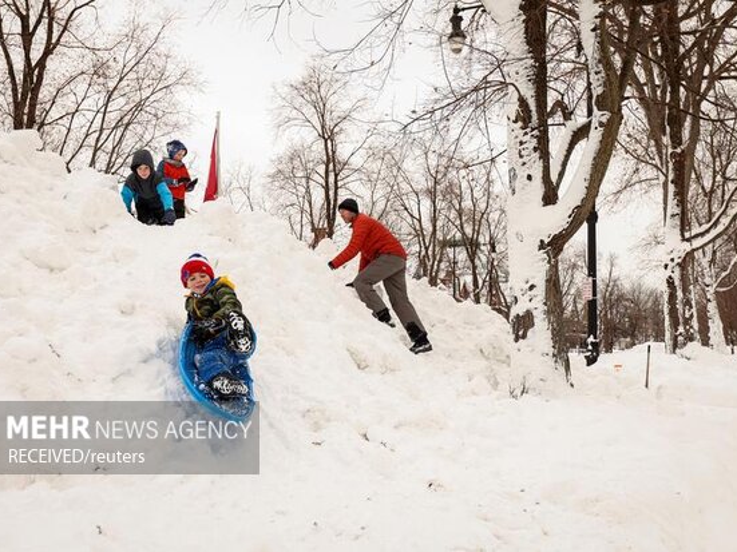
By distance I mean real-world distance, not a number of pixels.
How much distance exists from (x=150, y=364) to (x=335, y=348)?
6.69 ft

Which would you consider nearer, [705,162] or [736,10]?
[736,10]

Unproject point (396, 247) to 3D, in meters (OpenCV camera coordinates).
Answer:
(0.38, -0.38, 7.12)

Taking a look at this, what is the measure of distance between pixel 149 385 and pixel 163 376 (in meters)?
0.14

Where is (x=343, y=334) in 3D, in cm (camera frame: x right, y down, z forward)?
(-29, 69, 612)

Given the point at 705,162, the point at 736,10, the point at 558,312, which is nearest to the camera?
the point at 558,312

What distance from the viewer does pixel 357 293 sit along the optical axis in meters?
7.19

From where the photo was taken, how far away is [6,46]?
13.2m

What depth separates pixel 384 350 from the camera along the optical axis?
238 inches

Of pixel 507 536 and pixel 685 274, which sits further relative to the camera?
pixel 685 274

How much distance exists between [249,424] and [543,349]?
3.79 metres

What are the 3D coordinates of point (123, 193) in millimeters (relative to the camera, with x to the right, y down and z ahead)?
(-3570, -1209, 7717)

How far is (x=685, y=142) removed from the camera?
13.8 meters

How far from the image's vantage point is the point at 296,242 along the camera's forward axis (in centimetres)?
769

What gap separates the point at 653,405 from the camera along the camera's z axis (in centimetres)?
645

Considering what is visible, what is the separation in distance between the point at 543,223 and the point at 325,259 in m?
3.31

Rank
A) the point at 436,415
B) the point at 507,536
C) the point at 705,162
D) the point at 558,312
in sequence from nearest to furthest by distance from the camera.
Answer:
the point at 507,536
the point at 436,415
the point at 558,312
the point at 705,162

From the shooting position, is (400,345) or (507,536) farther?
(400,345)

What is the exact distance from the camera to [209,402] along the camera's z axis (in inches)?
155

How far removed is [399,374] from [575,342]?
65.1 m

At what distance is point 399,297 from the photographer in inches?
274

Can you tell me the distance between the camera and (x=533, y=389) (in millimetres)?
6062

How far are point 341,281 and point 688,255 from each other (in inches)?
429
